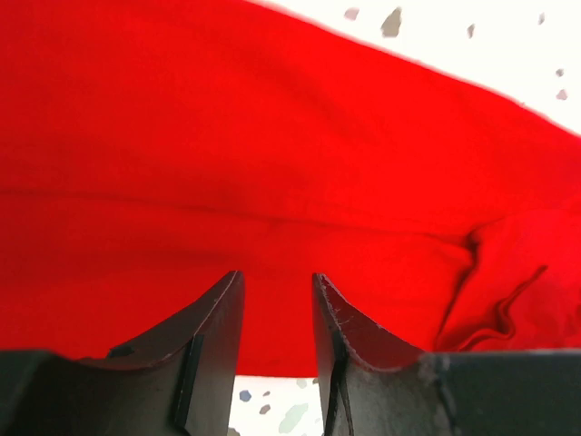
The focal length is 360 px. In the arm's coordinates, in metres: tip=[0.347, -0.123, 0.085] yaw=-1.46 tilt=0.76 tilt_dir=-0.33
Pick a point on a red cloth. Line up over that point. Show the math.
Red cloth: at (272, 136)
Spot straight below the gripper: (234, 241)
Error right in the image ≈ 0.024 m
Error up in the image ≈ 0.064 m
Image right, in the arm's axes = (cos(yaw), sin(yaw)) = (cos(-1.46), sin(-1.46)) = (0.111, -0.994)
Image up, in the arm's axes = (-sin(yaw), cos(yaw)) = (0.994, 0.111)
Move = error right · image right + error up · image up = 0.024 · (0.111, -0.994) + 0.064 · (0.994, 0.111) = (0.066, -0.017) m
Goal = tip + move = (0.347, -0.123) + (0.066, -0.017) = (0.413, -0.140) m
Distance to move = √(0.066² + (-0.017)²) = 0.068 m
Lined up before the move (within 0.02 m)? 0.068 ≥ 0.02, so no
